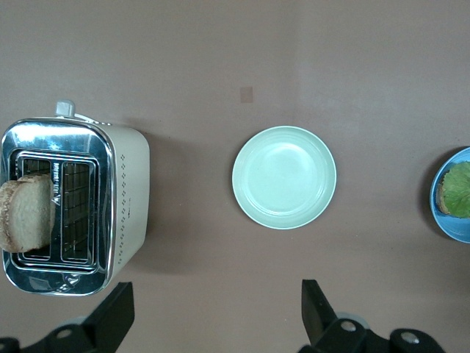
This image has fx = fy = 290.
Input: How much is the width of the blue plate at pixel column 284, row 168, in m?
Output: 0.200 meters.
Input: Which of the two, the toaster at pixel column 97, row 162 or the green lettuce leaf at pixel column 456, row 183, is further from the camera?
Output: The green lettuce leaf.
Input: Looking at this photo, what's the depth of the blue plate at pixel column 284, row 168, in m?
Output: 0.558 meters.
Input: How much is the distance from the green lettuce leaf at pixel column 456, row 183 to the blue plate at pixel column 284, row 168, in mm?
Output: 329 millimeters.
